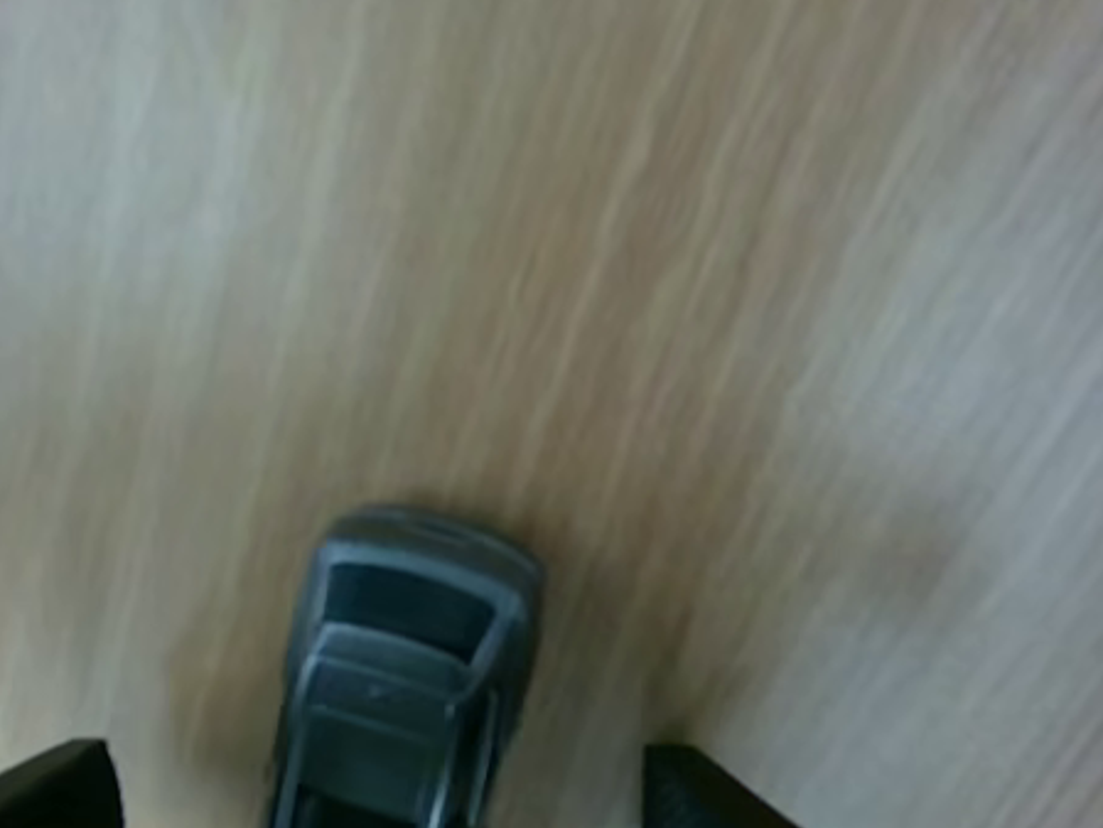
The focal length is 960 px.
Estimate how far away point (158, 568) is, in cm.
11.7
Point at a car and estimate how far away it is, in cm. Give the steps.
Pixel: (416, 620)
Edges: (275, 736), (489, 792)
Size in pixels = √((489 - 275)² + (792 - 736)²) = 221 px
Actual size ≈ 2.4 cm
Distance from the camera = focal length × actual size / size in pixels = 960 × 2.4 / 221 = 10.4 cm
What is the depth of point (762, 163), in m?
0.090
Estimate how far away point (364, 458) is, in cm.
10.8
